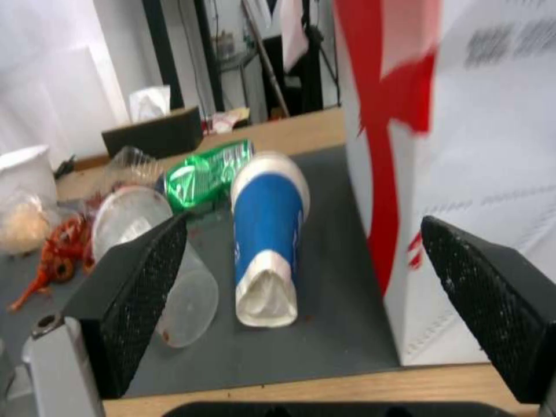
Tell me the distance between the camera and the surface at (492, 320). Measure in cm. ~8.3 cm.
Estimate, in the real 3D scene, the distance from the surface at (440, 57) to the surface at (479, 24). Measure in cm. ~1.8 cm.
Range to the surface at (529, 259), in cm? ~16.1 cm.
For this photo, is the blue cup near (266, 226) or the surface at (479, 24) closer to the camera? The surface at (479, 24).
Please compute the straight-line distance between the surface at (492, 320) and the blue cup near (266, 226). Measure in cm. ~19.0 cm.
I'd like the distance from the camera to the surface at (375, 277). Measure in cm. ~27.9 cm.
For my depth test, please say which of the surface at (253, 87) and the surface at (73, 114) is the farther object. The surface at (253, 87).
